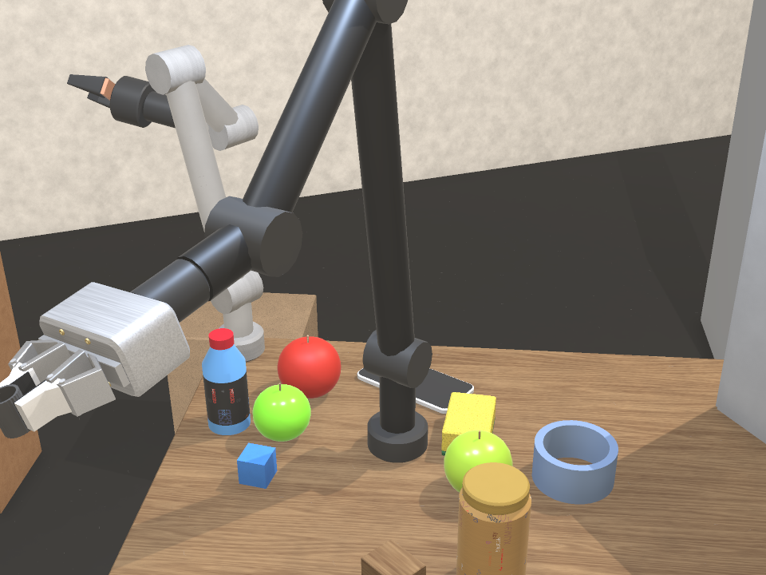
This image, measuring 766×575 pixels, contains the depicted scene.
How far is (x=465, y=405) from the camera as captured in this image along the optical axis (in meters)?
1.25

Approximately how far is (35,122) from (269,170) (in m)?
3.27

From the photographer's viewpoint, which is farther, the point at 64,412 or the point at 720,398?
the point at 720,398

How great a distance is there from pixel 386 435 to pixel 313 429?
0.383 ft

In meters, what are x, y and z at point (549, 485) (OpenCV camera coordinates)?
(0.190, 0.226, 1.139)

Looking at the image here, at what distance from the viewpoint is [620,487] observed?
1.16 metres

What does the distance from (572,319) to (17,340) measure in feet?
5.87

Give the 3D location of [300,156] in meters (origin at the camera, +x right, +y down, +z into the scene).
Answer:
(-0.071, -0.112, 0.853)

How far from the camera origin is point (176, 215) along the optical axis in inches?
164.85

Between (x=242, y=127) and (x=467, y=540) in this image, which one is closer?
(x=467, y=540)

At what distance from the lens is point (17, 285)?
11.946 ft

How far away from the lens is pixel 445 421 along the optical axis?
121.6 centimetres

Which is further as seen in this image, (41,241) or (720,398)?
(41,241)

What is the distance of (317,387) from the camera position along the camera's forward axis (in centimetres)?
128.8

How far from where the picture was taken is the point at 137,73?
152.40 inches

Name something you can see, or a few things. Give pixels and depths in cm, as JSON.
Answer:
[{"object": "sponge", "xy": [467, 416], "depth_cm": 122.4}, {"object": "jar", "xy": [493, 521], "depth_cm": 95.0}]

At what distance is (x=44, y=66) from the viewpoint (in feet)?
12.28

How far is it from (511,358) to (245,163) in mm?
2949
